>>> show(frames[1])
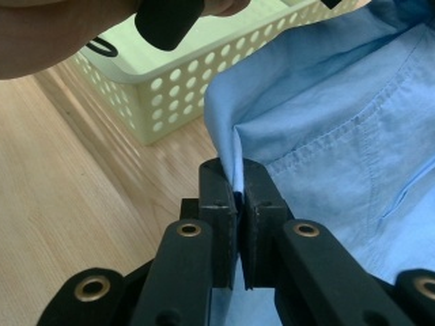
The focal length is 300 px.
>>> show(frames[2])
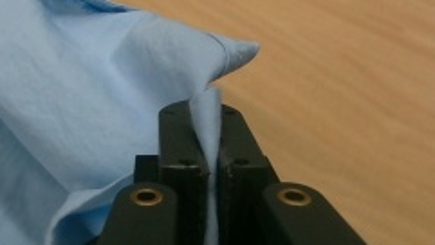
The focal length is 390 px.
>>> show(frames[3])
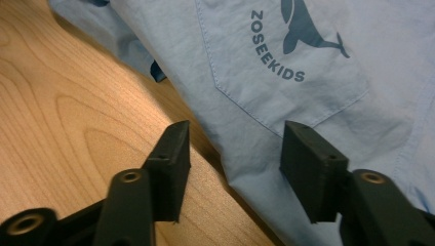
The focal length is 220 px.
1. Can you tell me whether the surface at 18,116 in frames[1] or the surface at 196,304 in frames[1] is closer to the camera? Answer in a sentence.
Of the two, the surface at 18,116 in frames[1] and the surface at 196,304 in frames[1], the one nearest the camera is the surface at 196,304 in frames[1].
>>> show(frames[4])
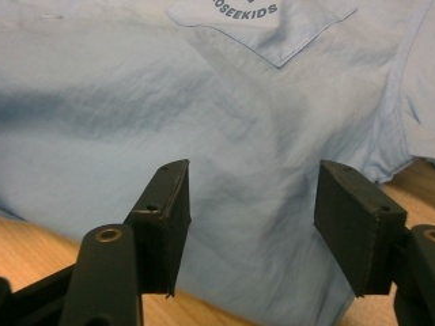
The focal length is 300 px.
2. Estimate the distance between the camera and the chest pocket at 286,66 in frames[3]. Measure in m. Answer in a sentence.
The depth of the chest pocket at 286,66 in frames[3] is 0.121 m.
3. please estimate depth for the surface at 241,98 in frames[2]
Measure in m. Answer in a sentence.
Seen from the camera, the surface at 241,98 in frames[2] lies at a depth of 0.252 m.
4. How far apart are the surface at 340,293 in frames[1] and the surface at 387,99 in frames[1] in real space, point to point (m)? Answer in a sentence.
Measured in 3D, the distance from the surface at 340,293 in frames[1] to the surface at 387,99 in frames[1] is 0.112 m.
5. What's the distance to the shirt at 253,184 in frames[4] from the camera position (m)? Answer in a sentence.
The camera sees the shirt at 253,184 in frames[4] at a depth of 0.112 m.
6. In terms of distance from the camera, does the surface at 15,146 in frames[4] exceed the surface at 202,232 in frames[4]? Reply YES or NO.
YES.
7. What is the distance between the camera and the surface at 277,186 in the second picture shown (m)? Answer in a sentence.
Seen from the camera, the surface at 277,186 in the second picture shown lies at a depth of 0.077 m.
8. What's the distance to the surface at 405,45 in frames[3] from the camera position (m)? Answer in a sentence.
Looking through the camera, the surface at 405,45 in frames[3] is about 0.167 m away.
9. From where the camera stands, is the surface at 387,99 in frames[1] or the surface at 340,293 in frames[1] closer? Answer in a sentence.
Weighing the surface at 387,99 in frames[1] against the surface at 340,293 in frames[1] for camera distance, the nearer is the surface at 340,293 in frames[1].
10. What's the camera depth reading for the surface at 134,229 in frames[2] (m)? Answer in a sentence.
Measured from the camera, the surface at 134,229 in frames[2] is 0.062 m away.
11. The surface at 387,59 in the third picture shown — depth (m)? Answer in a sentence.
The image puts the surface at 387,59 in the third picture shown at a depth of 0.158 m.
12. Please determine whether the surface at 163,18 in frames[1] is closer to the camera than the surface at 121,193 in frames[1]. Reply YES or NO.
YES.
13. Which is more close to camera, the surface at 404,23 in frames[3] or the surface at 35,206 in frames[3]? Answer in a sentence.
Between the surface at 404,23 in frames[3] and the surface at 35,206 in frames[3], the one closer to the camera is the surface at 35,206 in frames[3].
